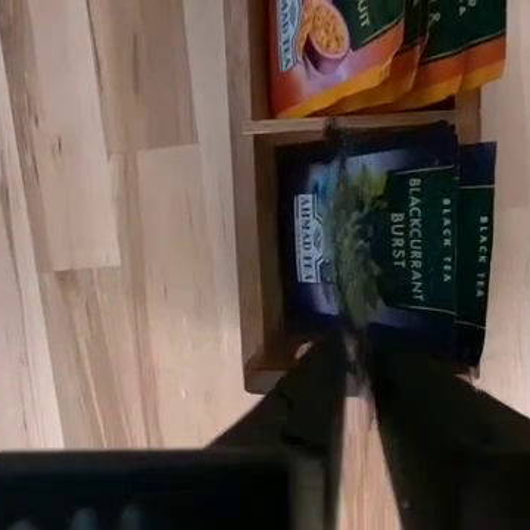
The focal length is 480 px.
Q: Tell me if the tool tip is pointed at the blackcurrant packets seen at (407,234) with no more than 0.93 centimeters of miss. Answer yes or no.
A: No.
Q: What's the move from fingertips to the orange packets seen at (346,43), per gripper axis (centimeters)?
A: Left by 0.3 centimeters, up by 6.7 centimeters, forward by 5.0 centimeters.
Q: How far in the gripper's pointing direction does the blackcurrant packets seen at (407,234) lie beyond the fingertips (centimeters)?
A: 3.8 centimeters.
